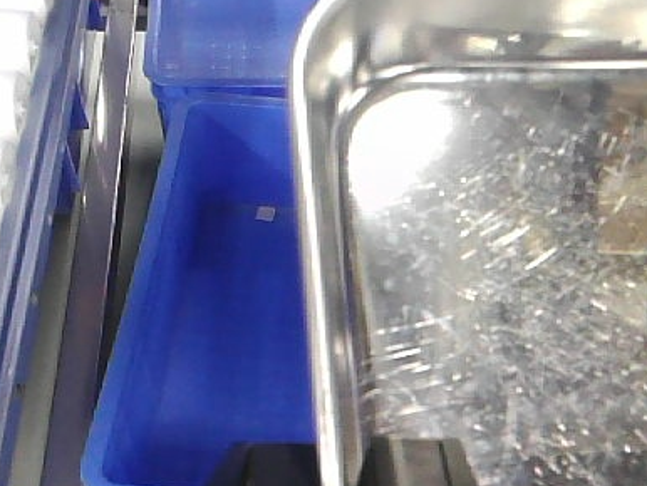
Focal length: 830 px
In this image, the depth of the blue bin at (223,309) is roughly eight hundred thirty-eight millimetres.
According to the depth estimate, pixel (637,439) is one hundred sixty-five millimetres from the camera.
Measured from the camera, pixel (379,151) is one hundred seventy-five millimetres away.
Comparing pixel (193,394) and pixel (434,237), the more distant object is pixel (193,394).
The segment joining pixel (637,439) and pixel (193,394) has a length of six hundred fifty-four millimetres.
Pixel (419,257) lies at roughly one hundred sixty-five millimetres from the camera.
